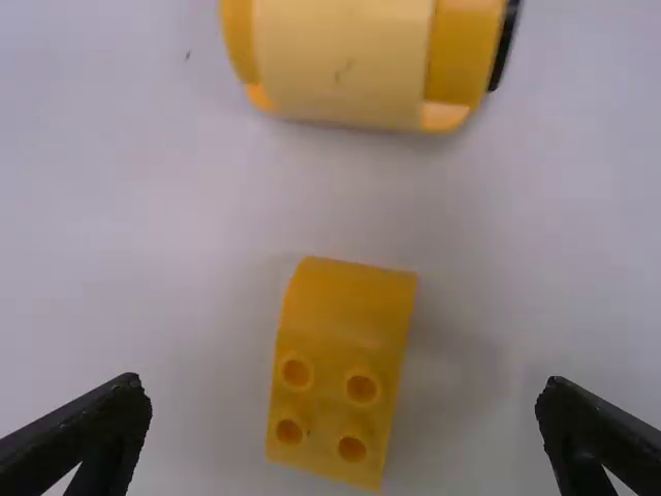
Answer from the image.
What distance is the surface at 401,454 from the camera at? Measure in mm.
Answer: 119 mm
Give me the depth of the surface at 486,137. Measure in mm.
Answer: 101 mm
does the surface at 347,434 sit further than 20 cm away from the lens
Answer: no
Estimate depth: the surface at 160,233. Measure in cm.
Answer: 12.6 cm
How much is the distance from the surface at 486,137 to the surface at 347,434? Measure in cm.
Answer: 8.1 cm
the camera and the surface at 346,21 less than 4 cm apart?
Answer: no
